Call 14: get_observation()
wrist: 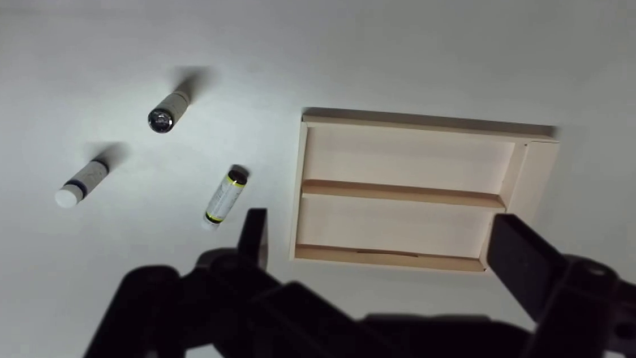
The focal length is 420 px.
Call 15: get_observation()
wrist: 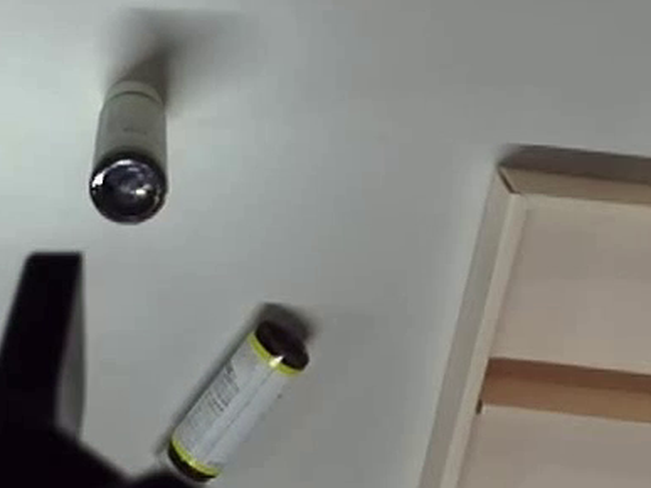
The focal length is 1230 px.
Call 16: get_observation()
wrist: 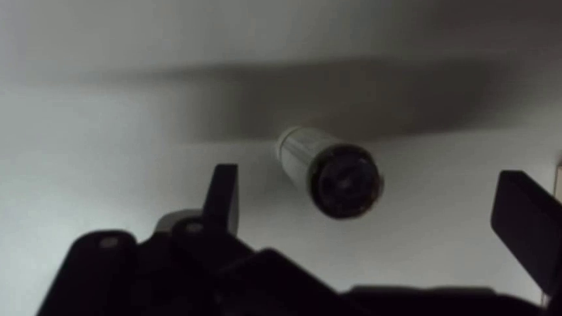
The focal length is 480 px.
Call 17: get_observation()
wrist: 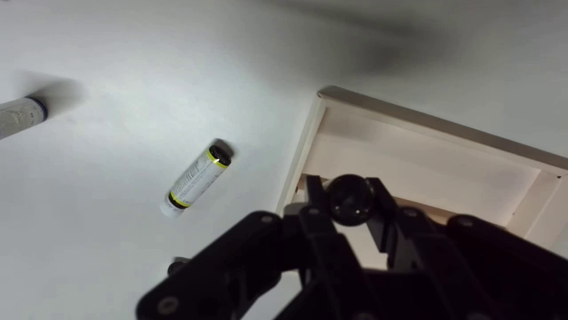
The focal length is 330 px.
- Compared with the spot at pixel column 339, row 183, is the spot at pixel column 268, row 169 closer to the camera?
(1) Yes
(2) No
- (2)
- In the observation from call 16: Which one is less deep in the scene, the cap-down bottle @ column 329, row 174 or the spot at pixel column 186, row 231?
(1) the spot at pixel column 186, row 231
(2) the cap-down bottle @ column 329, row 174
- (1)
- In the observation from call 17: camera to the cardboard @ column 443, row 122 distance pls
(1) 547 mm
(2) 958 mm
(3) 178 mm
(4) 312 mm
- (4)
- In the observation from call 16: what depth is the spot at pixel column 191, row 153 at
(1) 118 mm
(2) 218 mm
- (2)
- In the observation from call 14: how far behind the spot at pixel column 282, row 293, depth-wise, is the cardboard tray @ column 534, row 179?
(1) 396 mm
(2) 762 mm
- (1)
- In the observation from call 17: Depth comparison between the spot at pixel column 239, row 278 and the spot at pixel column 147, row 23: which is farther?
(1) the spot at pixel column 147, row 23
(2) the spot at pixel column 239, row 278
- (1)
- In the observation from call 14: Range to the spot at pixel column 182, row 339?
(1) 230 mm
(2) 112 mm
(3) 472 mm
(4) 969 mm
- (2)
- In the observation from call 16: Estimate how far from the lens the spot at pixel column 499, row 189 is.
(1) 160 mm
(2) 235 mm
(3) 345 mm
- (1)
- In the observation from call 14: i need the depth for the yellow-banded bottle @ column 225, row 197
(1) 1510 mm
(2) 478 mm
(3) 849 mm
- (2)
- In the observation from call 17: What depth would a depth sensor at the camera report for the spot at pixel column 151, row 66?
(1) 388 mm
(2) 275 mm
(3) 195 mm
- (2)
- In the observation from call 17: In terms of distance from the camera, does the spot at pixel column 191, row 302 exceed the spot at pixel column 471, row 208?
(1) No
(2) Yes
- (1)
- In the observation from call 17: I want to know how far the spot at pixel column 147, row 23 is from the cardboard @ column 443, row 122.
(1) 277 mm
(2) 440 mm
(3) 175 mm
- (1)
